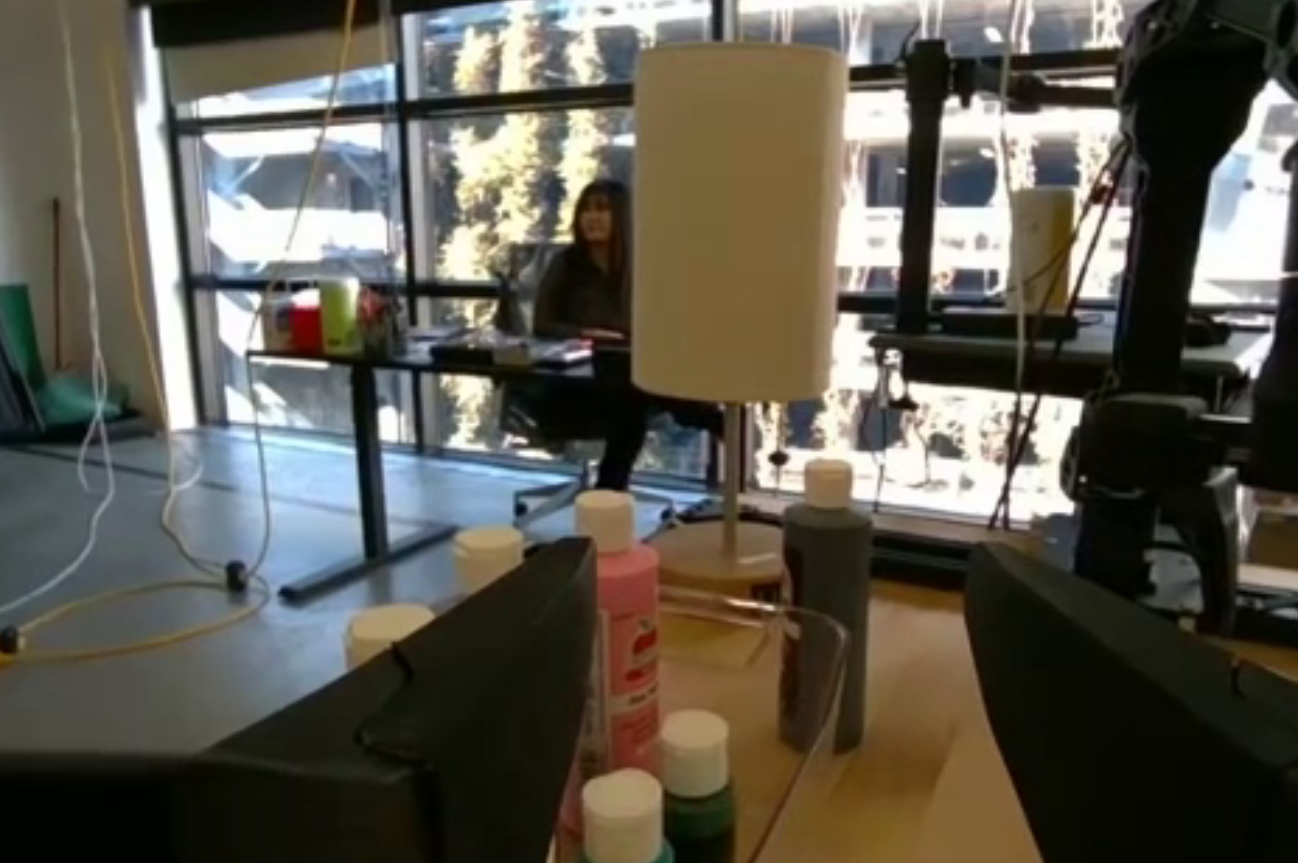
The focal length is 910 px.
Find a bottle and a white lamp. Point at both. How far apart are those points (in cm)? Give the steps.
Bottle: at (828, 542), depth ≈ 48.5 cm
White lamp: at (738, 102), depth ≈ 60.7 cm
Difference in the image plane ≈ 28.2 cm
Depth difference = 60.7 − 48.5 = 12.2 cm
Distance = √(difference in the image plane² + depth difference²) = √(28.2² + 12.2²) = 30.7 cm
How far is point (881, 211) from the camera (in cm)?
317.7
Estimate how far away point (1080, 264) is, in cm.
140.8
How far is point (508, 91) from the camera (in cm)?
372.1
